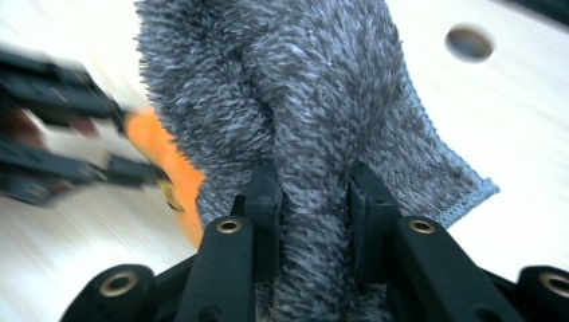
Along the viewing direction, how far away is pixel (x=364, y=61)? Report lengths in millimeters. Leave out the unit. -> 78
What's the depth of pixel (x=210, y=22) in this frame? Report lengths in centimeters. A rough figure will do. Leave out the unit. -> 8
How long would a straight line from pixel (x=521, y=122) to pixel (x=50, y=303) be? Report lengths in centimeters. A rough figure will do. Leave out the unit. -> 41
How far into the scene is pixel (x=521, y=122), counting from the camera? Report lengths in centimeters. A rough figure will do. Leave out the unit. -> 27
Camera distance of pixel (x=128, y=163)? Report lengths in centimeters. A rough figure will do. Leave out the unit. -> 17
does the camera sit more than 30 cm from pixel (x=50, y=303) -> No
